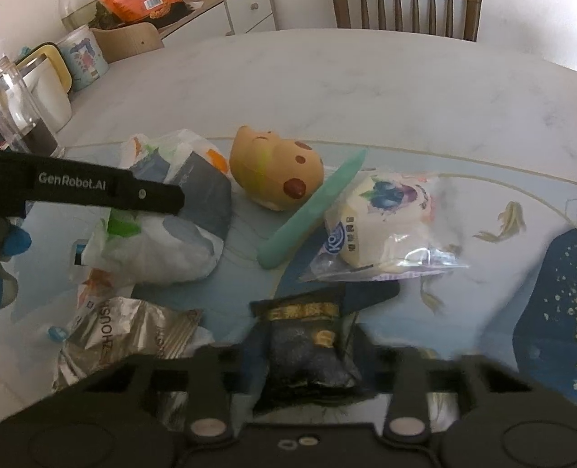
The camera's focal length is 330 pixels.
**What depth would a depth sensor at the camera report for the spot at x=566, y=219?**
19 cm

**Of the spot at x=25, y=160 and the spot at x=87, y=321, which has the smaller depth?**
the spot at x=25, y=160

**Is the spot at x=329, y=203 farther from the camera than the spot at x=138, y=331?**
yes

**What's the distance between the spot at x=329, y=203 and the spot at x=138, y=331?**
13 cm

**what's the real distance the spot at x=468, y=177 to the spot at x=566, y=219**
9 cm

**The spot at x=67, y=125 is how far from the camera?**
47 cm

**what is distance of the spot at x=468, y=177 to the camera**
23 cm

